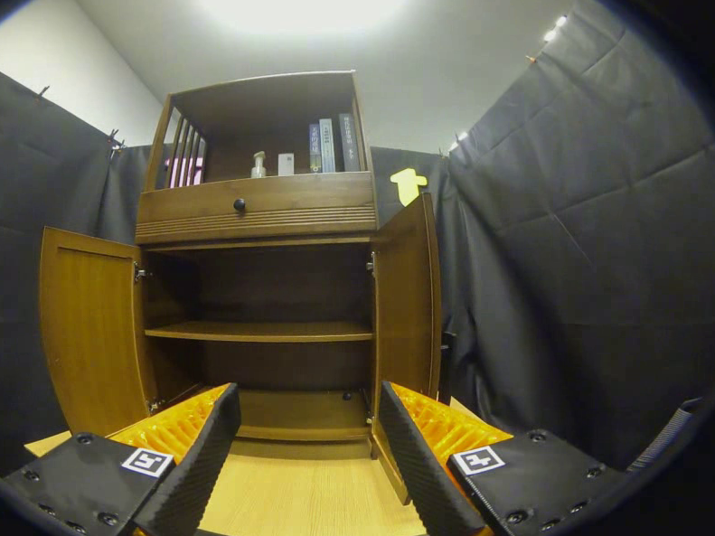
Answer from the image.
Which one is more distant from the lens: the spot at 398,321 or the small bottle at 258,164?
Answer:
The small bottle at 258,164
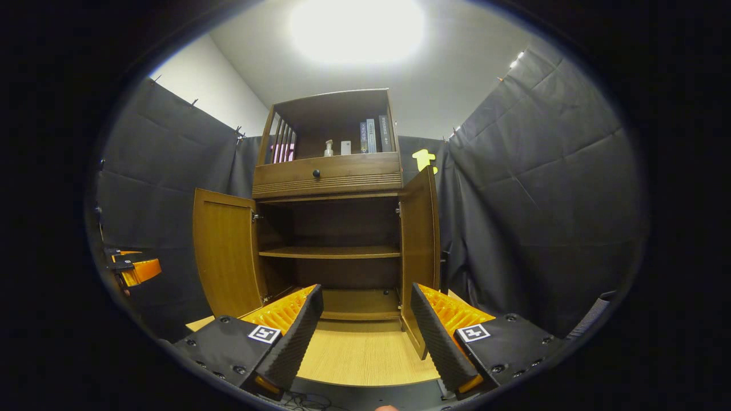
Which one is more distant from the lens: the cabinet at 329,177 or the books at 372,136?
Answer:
The books
